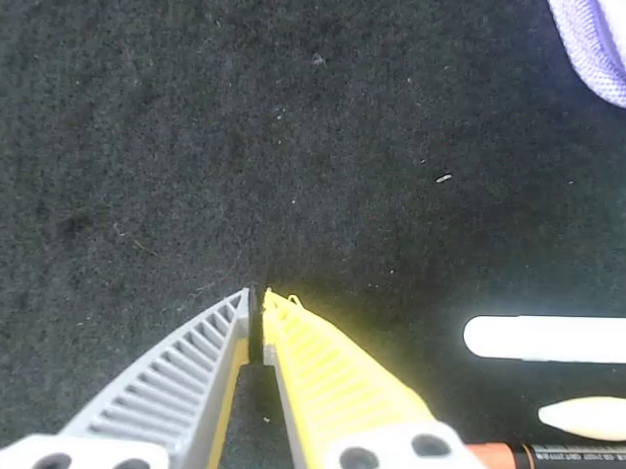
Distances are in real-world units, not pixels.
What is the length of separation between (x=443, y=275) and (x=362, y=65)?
6.8cm

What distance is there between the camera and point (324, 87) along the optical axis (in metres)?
0.141

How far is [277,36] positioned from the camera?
0.467 feet

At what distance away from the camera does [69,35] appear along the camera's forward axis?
143 millimetres

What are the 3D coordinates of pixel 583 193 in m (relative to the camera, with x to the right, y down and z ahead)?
(0.079, -0.012, 0.138)

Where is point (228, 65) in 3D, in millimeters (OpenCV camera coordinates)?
(-26, -53, 142)

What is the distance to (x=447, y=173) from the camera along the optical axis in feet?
0.455

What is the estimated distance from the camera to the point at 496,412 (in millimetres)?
135

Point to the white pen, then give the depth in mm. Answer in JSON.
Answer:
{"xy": [549, 337], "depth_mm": 135}

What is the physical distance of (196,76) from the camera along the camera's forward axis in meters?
0.142

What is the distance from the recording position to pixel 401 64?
0.464 ft

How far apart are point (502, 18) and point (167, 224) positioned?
12.0 centimetres

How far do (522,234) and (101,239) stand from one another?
0.125m

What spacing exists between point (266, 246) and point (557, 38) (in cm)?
10.8

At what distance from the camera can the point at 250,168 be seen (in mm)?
140
